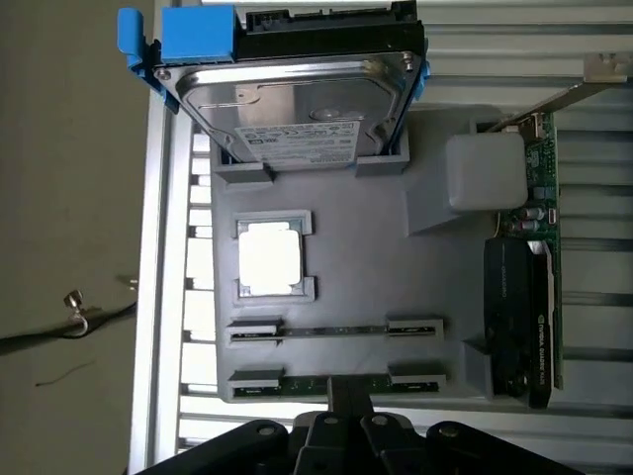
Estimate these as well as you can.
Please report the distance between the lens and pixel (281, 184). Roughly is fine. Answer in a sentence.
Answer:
I'd estimate 287 millimetres.
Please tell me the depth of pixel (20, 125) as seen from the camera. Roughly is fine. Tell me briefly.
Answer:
Maybe 1231 millimetres.
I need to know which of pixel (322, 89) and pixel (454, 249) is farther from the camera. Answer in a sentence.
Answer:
Pixel (454, 249) is further away.
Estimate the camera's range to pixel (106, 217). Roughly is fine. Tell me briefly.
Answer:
Close to 1187 millimetres.
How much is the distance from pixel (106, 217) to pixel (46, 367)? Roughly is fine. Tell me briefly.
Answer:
Roughly 488 millimetres.
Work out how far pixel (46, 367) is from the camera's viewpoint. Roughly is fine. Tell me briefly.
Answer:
Roughly 1165 millimetres from the viewpoint.
